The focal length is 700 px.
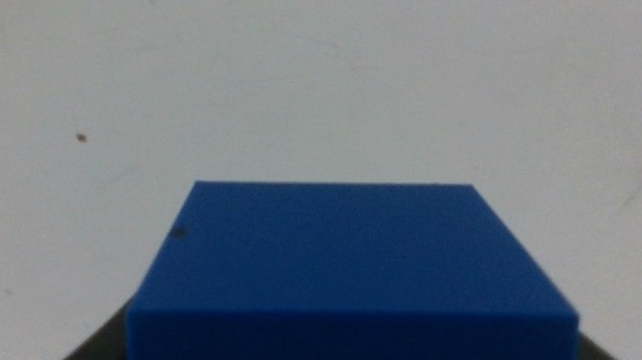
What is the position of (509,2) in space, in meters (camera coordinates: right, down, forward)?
(0.071, -0.067, 0.265)

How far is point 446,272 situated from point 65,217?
0.204 metres

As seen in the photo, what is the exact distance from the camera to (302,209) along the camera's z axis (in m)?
0.127

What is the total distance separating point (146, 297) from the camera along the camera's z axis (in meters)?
0.087

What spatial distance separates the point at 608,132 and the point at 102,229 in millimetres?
198

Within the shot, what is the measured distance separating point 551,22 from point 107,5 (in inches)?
6.58

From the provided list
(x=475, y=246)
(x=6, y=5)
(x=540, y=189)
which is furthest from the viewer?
(x=540, y=189)

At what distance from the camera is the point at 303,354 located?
0.284 feet

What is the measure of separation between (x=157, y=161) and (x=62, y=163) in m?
0.036

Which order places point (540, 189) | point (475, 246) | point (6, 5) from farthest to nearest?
1. point (540, 189)
2. point (6, 5)
3. point (475, 246)

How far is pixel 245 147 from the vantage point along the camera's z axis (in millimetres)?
267

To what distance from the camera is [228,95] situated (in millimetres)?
264

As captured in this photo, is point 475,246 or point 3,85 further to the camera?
point 3,85

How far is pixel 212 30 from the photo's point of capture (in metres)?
0.260

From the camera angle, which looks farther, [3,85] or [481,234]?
[3,85]

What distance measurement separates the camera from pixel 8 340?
0.891 ft

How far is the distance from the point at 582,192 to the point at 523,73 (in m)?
0.052

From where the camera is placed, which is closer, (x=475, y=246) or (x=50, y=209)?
(x=475, y=246)

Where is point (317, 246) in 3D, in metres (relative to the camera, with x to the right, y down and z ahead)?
(0.000, 0.010, 0.106)

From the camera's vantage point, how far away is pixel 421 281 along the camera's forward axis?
3.74 inches

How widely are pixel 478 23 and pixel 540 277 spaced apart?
0.181 metres

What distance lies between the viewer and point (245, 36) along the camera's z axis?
0.261m

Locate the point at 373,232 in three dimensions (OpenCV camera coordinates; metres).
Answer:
(0.008, 0.008, 0.114)
